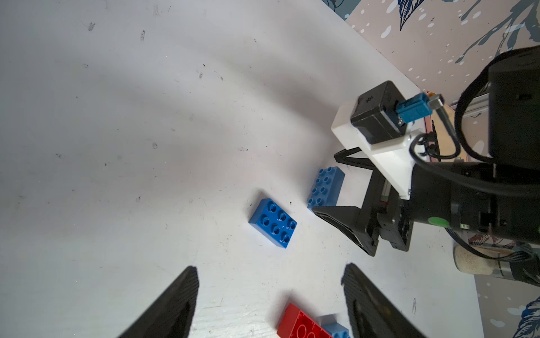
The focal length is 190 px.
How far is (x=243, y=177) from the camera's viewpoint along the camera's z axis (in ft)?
0.73

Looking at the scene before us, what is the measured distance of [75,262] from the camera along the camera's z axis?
141 mm

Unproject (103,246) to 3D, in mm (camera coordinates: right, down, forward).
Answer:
(-131, 60, 150)

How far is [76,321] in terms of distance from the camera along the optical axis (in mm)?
136

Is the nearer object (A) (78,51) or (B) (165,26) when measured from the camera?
(A) (78,51)

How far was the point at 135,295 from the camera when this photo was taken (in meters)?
0.15

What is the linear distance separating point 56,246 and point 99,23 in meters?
0.18

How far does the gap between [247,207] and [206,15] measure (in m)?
0.23

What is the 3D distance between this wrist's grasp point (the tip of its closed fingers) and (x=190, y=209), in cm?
12.1

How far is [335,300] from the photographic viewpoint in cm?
26.1

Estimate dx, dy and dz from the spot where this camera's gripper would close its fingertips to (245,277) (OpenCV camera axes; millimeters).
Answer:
(-25, 62, 108)

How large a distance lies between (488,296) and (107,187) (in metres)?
0.89

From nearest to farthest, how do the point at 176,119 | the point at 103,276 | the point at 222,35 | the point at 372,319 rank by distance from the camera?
1. the point at 372,319
2. the point at 103,276
3. the point at 176,119
4. the point at 222,35

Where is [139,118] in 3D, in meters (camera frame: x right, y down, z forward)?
(-0.122, -0.041, 0.179)

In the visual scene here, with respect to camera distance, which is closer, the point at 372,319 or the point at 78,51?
the point at 372,319

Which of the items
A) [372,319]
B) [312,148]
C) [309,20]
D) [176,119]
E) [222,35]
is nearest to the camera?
[372,319]

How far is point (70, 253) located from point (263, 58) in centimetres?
28.0

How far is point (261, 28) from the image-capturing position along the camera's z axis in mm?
279

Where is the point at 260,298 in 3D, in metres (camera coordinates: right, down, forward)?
(-0.009, 0.137, 0.208)

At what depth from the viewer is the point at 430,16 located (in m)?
0.44

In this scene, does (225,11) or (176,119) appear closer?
(176,119)

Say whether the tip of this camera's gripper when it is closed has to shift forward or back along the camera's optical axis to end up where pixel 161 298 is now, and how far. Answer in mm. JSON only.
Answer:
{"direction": "back", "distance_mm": 23}

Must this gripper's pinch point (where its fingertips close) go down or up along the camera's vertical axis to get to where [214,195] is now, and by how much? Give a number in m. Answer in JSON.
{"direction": "up", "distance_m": 0.021}

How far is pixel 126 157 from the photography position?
16.9 cm

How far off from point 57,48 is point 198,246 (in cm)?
19.9

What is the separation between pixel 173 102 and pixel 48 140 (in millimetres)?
97

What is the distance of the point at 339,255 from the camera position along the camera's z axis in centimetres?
28.0
